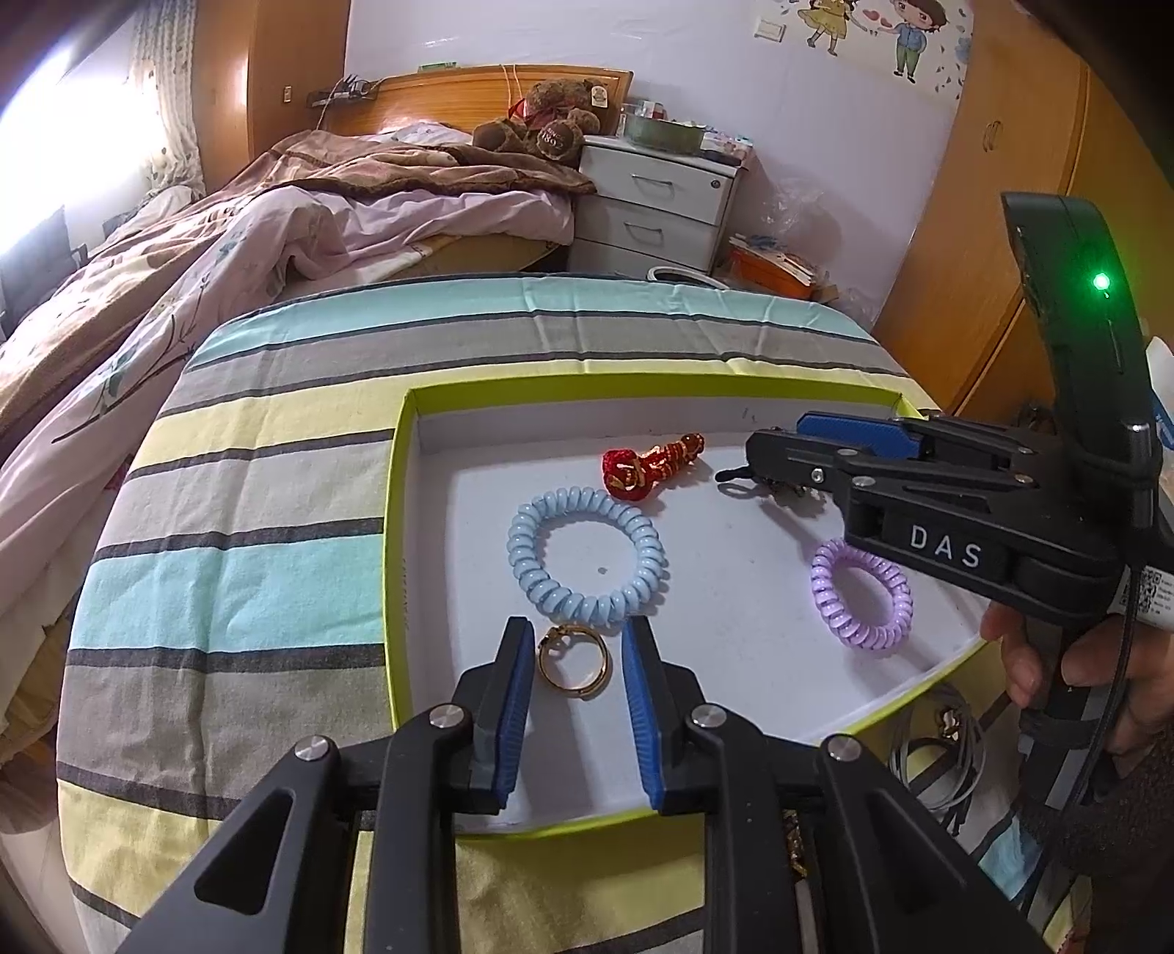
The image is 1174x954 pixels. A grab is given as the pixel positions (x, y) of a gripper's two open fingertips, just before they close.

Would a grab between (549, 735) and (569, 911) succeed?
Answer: Yes

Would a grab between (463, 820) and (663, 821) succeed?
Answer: Yes

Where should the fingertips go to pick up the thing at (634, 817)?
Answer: [[557, 778], [572, 870]]

